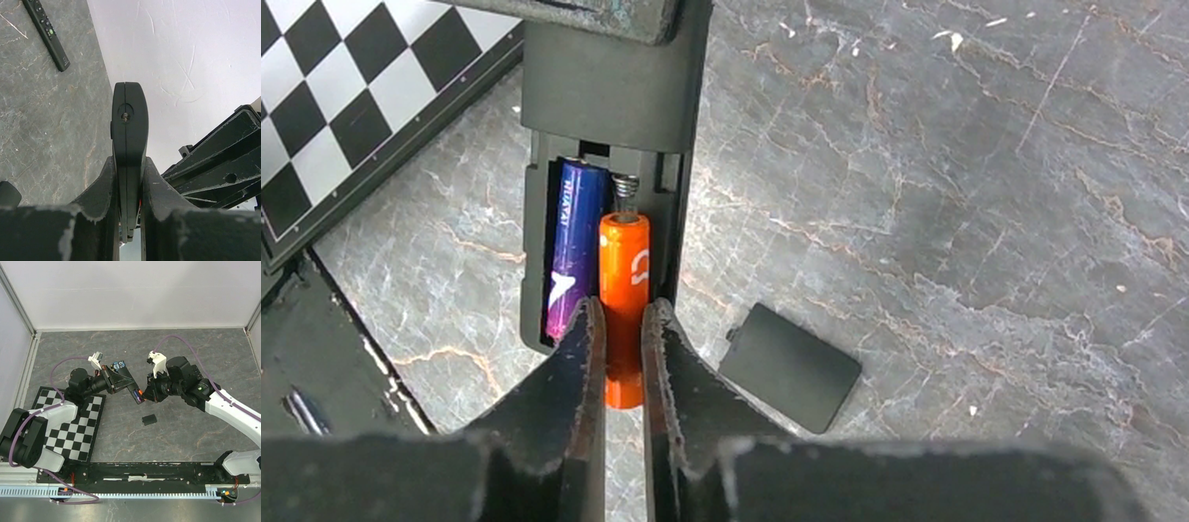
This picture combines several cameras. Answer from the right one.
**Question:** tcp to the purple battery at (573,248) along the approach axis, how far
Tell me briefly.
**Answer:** 0.9 centimetres more.

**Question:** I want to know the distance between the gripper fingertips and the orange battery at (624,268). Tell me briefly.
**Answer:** 1.8 centimetres in a straight line.

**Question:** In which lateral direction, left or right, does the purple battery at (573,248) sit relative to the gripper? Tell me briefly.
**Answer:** Going by the photo, left.

